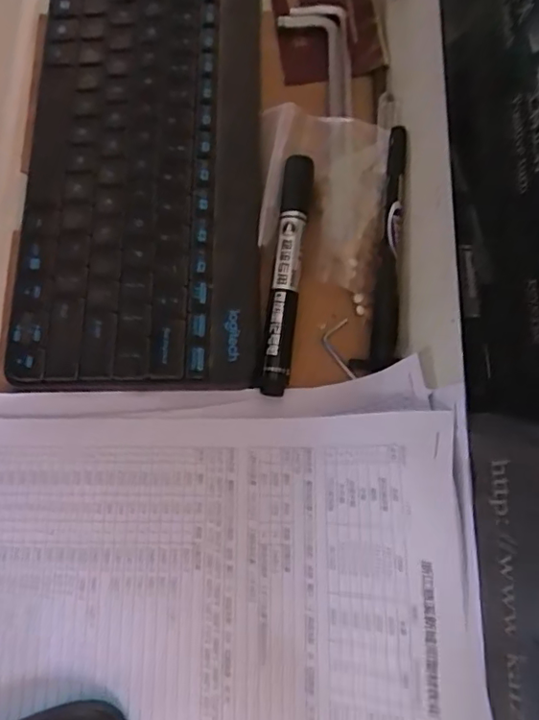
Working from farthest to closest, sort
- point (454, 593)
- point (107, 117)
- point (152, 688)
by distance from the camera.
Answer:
point (107, 117) > point (152, 688) > point (454, 593)

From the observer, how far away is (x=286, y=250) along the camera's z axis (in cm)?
31.8

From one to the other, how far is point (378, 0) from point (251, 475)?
32.9cm

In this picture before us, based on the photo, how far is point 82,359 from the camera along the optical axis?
30.8 cm

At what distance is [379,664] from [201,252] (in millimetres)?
225

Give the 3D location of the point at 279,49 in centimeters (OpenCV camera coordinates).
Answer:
(0.7, -20.6, 37.8)

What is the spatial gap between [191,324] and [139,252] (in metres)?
0.053

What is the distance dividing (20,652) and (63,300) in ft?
0.596

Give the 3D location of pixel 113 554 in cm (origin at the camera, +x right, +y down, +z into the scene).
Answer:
(-7.9, 9.9, 29.0)

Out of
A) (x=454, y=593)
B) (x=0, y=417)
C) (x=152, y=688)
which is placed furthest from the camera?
(x=0, y=417)

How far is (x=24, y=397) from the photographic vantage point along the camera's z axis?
313 millimetres

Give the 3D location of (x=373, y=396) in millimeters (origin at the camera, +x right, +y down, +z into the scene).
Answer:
(55, 19, 303)

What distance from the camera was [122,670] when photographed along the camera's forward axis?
0.919 feet

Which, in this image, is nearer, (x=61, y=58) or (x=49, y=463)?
(x=49, y=463)

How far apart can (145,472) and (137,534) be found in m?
0.031

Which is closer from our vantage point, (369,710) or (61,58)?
(369,710)

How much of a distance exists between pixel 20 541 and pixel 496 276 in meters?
0.323

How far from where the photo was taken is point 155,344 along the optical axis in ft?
1.007

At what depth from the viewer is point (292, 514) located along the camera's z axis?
0.292 metres

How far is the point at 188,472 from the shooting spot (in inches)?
11.82

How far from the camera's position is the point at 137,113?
13.67 inches

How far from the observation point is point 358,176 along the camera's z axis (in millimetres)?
341
